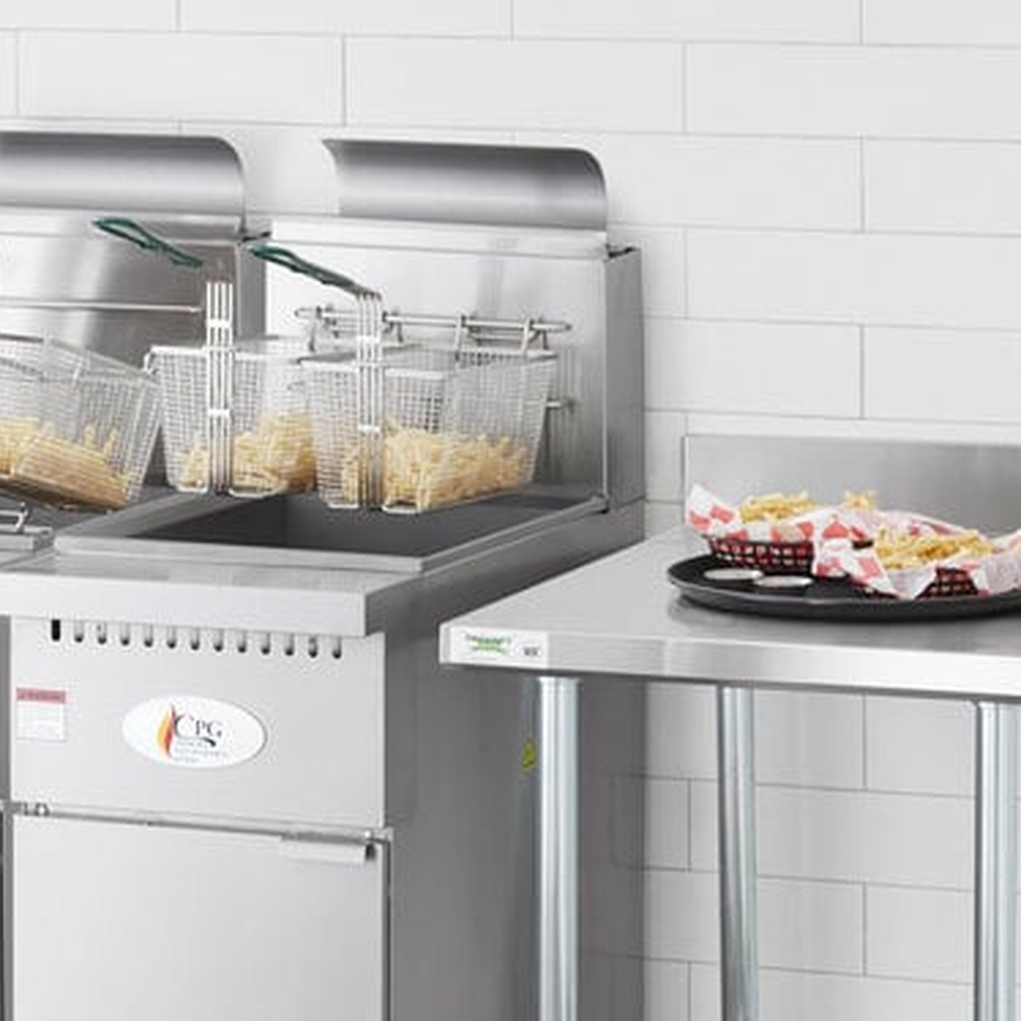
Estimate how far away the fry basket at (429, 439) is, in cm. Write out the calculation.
Opposite edges: (302, 394), (550, 394)
Physical size: about 28.4 cm
Size in pixels = 550 - 302 = 248 px
Focal length: about 5810 px
Distance from the camera = focal length * physical size / size in pixels = 5810 * 28.4 / 248 = 665.3 cm
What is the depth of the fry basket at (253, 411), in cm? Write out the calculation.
Opposite edges: (158, 419), (310, 420)
Physical size: about 17.7 cm
Size in pixels = sqrt((310 - 158)^2 + (420 - 419)^2) = 152 px
Distance from the camera = focal length * physical size / size in pixels = 5810 * 17.7 / 152 = 676.6 cm
